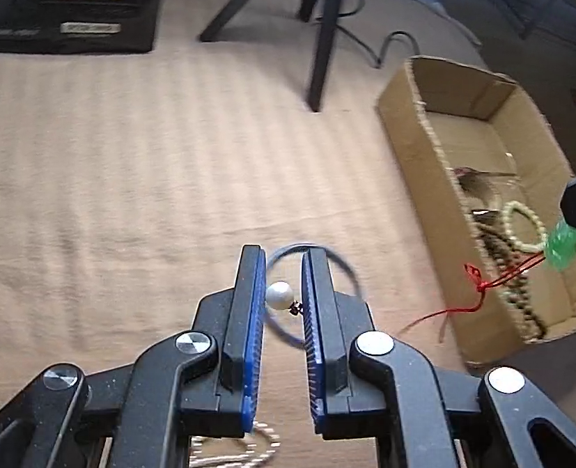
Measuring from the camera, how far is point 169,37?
0.343 meters

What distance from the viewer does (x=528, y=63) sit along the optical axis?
4.632ft

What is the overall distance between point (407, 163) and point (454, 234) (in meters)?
0.083

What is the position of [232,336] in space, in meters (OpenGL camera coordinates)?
(-0.011, -0.021, -0.087)

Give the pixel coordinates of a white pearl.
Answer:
(279,294)

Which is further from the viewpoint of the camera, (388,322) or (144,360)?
(388,322)

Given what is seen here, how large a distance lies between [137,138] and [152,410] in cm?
25.4

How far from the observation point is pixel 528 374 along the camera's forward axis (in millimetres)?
306

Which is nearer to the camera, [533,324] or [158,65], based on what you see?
[533,324]

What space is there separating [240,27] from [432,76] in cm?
19.3

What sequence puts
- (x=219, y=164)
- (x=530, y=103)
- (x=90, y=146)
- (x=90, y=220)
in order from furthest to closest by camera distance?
(x=530, y=103) → (x=219, y=164) → (x=90, y=146) → (x=90, y=220)

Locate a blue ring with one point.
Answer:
(277, 256)

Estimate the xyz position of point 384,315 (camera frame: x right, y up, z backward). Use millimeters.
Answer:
(66, -58, -289)

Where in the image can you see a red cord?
[460, 311]

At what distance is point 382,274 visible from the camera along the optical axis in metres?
0.304

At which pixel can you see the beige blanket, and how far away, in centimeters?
(1, 200), 22.8 centimeters

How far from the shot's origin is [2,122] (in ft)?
0.818

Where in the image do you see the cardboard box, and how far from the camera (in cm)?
(418, 130), 31.3 cm

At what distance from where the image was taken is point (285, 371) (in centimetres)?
24.9

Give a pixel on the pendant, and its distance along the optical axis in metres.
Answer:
[565, 248], 0.136 metres

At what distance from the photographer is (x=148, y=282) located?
0.245 meters

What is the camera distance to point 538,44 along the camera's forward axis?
1.571 meters

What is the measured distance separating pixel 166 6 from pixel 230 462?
1.260 ft
